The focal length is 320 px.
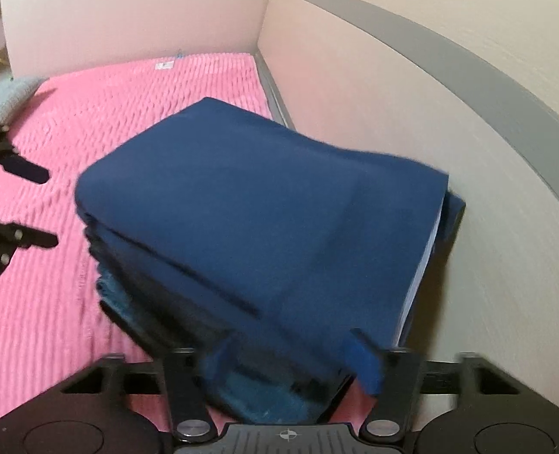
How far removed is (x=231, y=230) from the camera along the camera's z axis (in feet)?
0.768

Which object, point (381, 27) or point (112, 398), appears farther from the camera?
point (381, 27)

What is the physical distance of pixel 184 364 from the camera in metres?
0.082

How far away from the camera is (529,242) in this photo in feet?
0.708

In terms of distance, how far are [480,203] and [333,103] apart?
40.3 cm

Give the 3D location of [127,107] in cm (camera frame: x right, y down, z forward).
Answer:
(-45.3, -36.6, 84.1)

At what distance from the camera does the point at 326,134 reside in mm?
620

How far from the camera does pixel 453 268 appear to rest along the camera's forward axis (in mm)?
304

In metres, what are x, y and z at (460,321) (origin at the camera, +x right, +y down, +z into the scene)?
(0.188, 0.096, 0.287)

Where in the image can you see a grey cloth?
(0, 93)

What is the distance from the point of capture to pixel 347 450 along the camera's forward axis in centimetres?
4.8

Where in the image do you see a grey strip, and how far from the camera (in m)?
[483,72], 0.259 m

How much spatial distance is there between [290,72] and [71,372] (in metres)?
0.869

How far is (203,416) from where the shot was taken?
0.058 metres

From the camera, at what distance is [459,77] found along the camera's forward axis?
0.963 feet

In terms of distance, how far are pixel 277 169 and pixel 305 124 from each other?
0.492 m

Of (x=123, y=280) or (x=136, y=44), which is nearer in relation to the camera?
(x=123, y=280)

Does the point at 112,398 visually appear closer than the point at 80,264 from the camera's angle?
Yes

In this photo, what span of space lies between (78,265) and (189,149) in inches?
12.34
